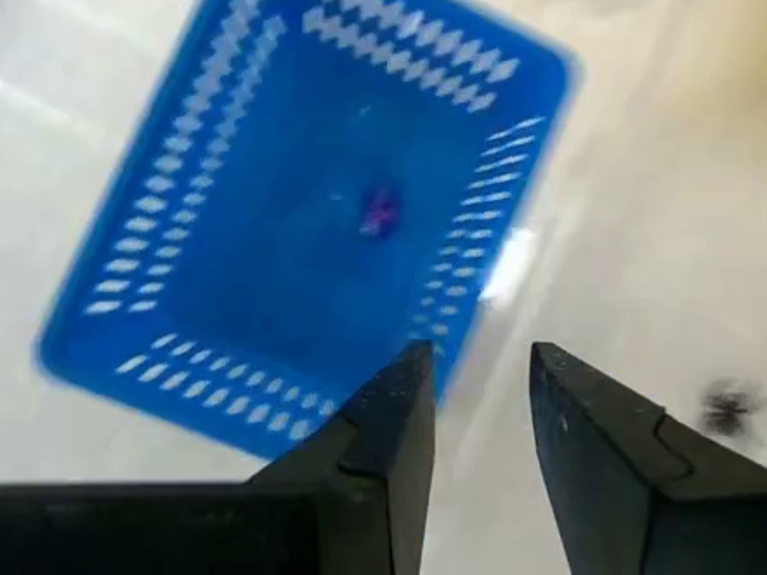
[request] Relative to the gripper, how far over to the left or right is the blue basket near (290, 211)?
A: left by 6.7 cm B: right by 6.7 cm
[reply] A: left by 6.7 cm
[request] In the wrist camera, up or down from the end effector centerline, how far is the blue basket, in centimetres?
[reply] Up by 0.1 cm.
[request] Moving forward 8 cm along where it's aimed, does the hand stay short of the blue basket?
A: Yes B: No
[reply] A: Yes
